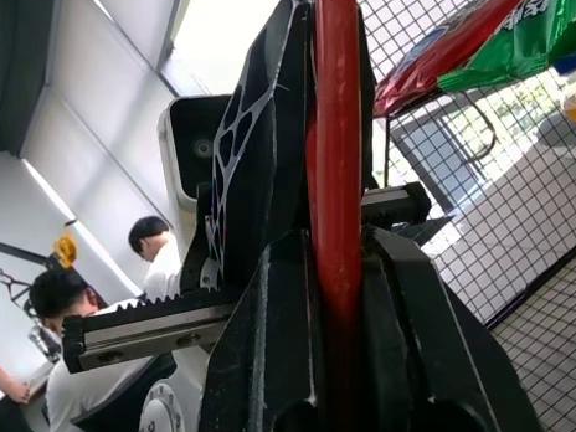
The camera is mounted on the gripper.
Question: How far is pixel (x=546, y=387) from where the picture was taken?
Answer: 12.8 inches.

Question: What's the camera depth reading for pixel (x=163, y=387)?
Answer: 8.7 inches.

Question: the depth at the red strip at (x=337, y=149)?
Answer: 2.8 inches.

